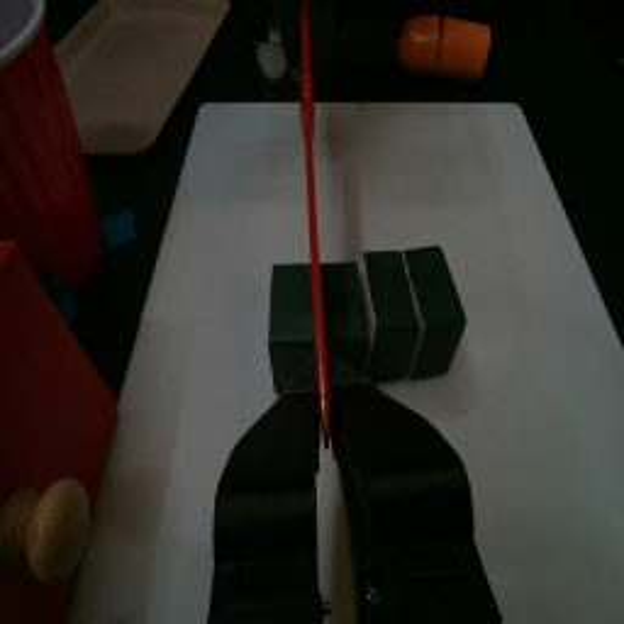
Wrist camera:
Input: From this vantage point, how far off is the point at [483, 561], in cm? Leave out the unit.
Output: 15.5
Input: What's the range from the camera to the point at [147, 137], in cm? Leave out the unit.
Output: 31.4
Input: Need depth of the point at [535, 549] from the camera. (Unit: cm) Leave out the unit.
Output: 15.7
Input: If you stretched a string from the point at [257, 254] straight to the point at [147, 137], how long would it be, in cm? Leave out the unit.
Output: 14.5
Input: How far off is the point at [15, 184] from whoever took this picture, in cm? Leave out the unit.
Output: 18.7
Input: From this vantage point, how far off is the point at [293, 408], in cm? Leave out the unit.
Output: 10.0
